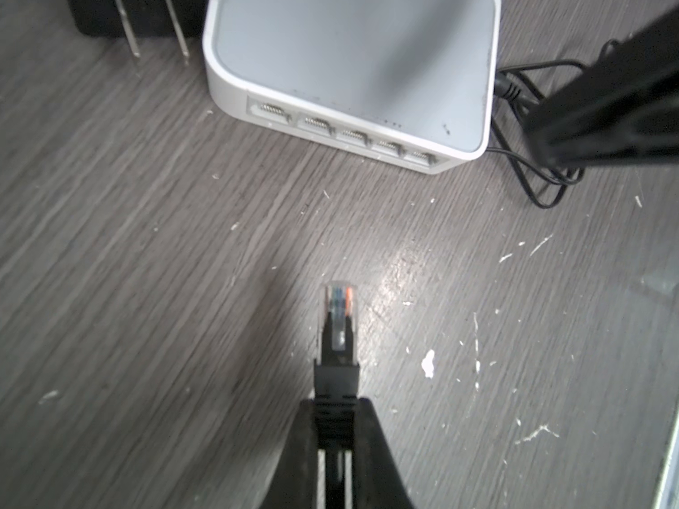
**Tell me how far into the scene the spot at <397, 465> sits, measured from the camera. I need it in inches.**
Around 5.0 inches

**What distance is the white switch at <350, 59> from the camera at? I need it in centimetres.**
Around 10.1 centimetres

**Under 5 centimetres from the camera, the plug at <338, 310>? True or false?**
False

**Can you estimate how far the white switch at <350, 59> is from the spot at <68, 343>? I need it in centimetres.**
Around 12.1 centimetres

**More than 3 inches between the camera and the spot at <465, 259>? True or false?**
True

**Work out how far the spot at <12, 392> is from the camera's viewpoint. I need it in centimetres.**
Around 8.3 centimetres

